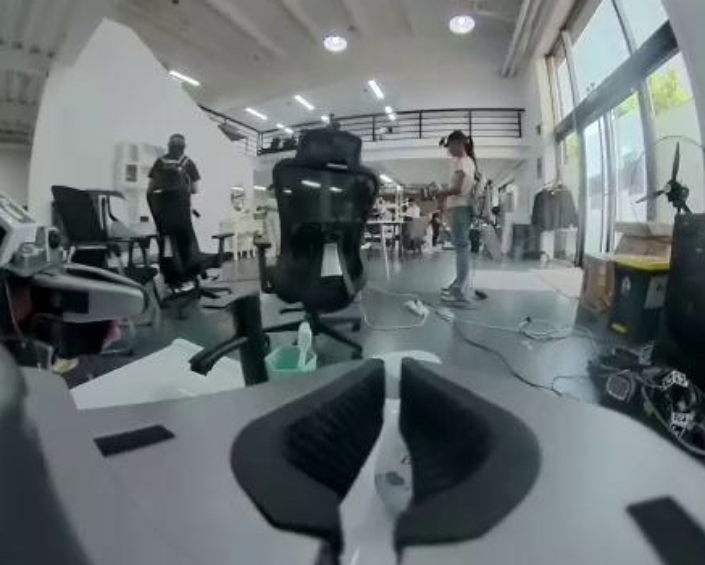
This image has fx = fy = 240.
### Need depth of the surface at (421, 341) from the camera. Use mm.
around 1614 millimeters

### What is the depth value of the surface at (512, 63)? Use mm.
around 3752 millimeters

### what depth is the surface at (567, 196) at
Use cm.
around 311.0 centimeters

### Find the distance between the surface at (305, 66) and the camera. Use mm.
around 5706 millimeters

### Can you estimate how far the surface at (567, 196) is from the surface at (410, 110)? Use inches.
around 180.8 inches

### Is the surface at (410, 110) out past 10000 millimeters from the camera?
nope

